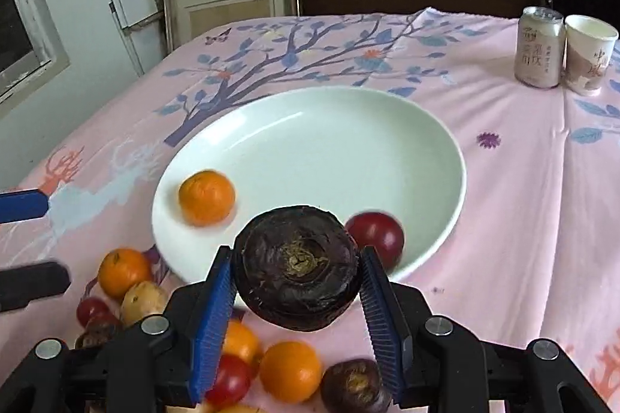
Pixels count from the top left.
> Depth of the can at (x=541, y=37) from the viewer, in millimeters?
346
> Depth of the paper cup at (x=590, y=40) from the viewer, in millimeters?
304
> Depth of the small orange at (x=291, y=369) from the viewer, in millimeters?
176
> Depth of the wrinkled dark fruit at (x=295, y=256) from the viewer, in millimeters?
110
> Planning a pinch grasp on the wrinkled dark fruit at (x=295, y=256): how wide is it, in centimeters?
3.8
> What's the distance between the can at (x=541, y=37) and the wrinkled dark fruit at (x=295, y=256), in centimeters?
40.8
